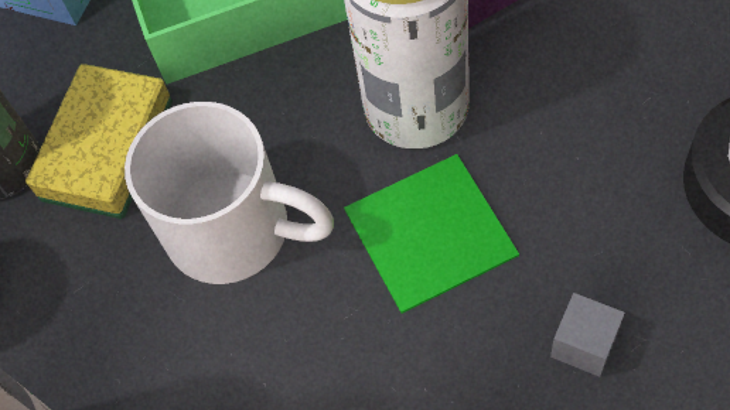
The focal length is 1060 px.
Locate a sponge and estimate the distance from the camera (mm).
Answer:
(95, 140), 648 mm

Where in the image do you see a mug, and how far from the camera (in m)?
(204, 180), 0.653 m

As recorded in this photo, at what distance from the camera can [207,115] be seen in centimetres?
59.6

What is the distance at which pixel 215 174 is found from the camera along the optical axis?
65.4cm

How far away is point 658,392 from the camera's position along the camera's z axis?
568 mm

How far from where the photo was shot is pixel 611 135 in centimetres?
64.5

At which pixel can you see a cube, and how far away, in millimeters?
(586, 334), 557 millimeters

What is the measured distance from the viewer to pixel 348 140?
66.1cm

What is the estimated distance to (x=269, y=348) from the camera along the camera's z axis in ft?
1.974

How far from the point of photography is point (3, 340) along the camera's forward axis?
620 millimetres
